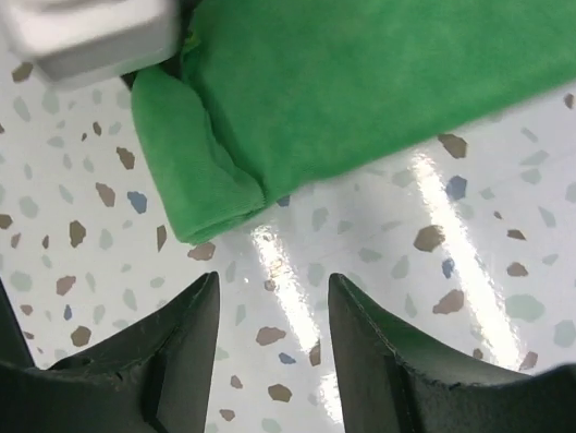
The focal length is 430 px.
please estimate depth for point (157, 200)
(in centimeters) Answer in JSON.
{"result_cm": 29.7}
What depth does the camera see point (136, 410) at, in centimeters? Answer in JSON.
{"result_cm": 6.2}
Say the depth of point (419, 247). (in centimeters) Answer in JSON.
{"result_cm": 26.0}
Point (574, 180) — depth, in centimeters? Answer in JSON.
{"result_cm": 24.2}
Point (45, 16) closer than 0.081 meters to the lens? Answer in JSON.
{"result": false}
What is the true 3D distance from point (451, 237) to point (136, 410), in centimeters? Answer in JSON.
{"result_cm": 22.9}
